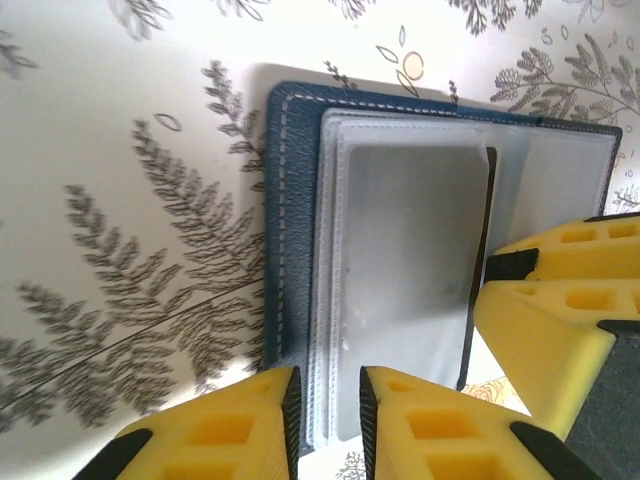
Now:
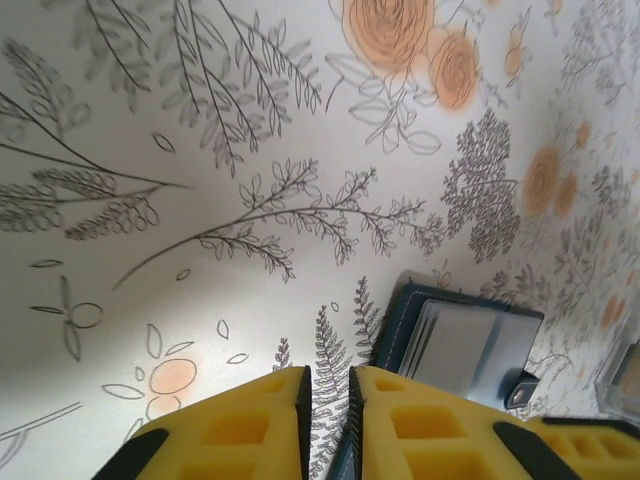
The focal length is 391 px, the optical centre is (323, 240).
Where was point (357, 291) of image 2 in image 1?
[210, 91]
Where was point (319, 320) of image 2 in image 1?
[142, 149]
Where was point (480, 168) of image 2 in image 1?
out of view
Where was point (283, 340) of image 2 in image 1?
[72, 189]
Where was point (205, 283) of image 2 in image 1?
out of view
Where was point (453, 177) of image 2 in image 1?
out of view
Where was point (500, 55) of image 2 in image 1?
out of view
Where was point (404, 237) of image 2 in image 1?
out of view
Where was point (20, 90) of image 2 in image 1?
out of view
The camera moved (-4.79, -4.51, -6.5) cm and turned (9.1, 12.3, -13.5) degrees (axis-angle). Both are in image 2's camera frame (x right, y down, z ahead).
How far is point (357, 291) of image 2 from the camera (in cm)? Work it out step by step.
Match in image 1: (210, 91)
Lens distortion: small
Corrected for the turn = (210, 91) rotated by (-9.1, -12.3, 13.5) degrees = (154, 117)
Disparity in x = 154 − 357 = -203 px
Pixels from centre = 154 − 323 = -169 px
Depth = (focal length × move right − pixels from centre × move ahead) ÷ disparity = (391 × (-4.79) − (-169) × (-6.5)) ÷ (-203) = (-1872.89 − 1098.5) ÷ (-203) = -2971.39 ÷ (-203) = 14.6 cm
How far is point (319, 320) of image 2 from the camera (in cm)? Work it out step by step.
Match in image 1: (142, 149)
Lens distortion: small
Corrected for the turn = (142, 149) rotated by (-9.1, -12.3, 13.5) degrees = (60, 152)
Disparity in x = 60 − 319 = -259 px
Pixels from centre = 60 − 323 = -263 px
Depth = (focal length × move right − pixels from centre × move ahead) ÷ disparity = (391 × (-4.79) − (-263) × (-6.5)) ÷ (-259) = (-1872.89 − 1709.5) ÷ (-259) = -3582.39 ÷ (-259) = 13.8 cm
